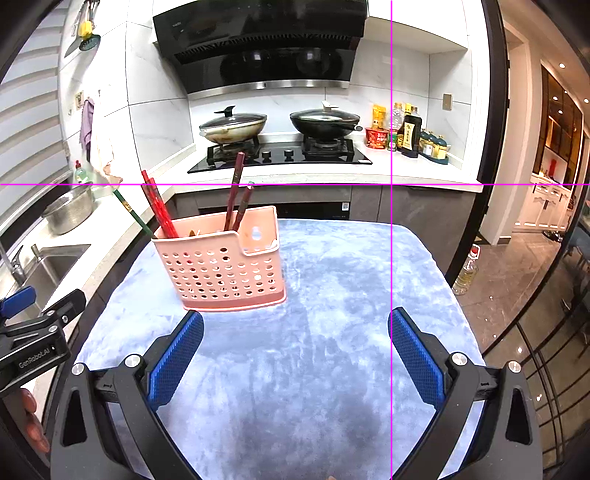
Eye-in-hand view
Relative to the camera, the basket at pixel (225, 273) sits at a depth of 13 in.
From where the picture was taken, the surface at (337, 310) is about 14 in away.
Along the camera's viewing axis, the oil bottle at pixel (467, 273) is 46 in out.
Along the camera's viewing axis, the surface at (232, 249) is 12 in out.
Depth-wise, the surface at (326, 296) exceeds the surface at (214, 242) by 3 in.
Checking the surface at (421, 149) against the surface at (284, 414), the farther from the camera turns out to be the surface at (421, 149).
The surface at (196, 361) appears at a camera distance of 11 in.
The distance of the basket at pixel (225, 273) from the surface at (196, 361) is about 5 in.
